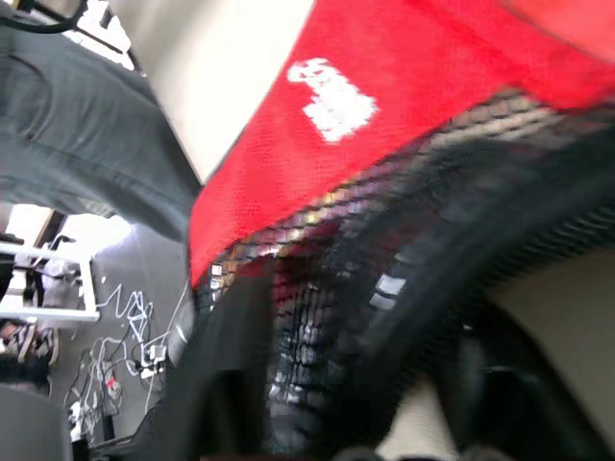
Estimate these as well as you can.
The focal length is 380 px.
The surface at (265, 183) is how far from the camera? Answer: Its depth is about 11.6 cm.
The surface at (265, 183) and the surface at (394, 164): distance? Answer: About 4.2 cm apart.
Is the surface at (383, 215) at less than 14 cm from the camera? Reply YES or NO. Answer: YES
